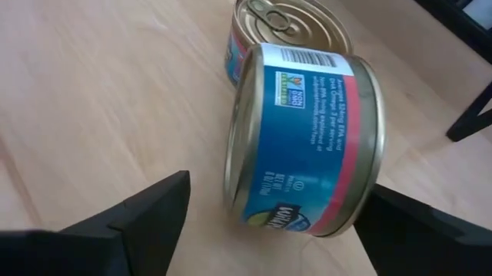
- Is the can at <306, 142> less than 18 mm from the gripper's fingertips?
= No.
